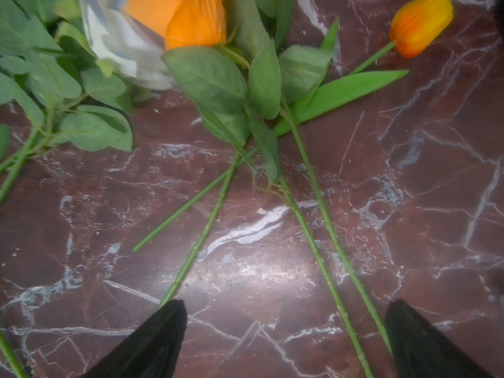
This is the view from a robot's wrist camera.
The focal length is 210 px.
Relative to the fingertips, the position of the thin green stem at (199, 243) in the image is higher.
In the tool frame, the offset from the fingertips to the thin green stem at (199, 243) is 8.4 cm to the left, 5.0 cm down and 10.1 cm forward.
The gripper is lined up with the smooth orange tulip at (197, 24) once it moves 6.0 cm to the left and 11.5 cm up.
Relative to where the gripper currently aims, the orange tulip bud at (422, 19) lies 10.6 cm to the right and 12.3 cm up.
